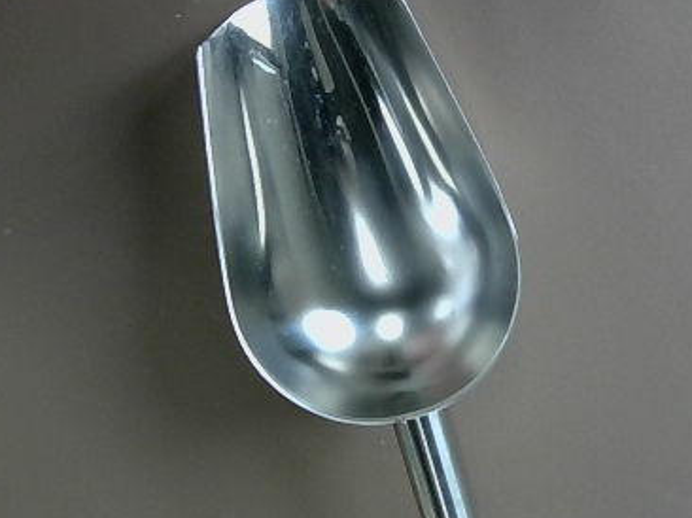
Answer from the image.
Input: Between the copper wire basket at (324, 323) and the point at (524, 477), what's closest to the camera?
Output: Not in frame.
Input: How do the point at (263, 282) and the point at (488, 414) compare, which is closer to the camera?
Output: The point at (263, 282).
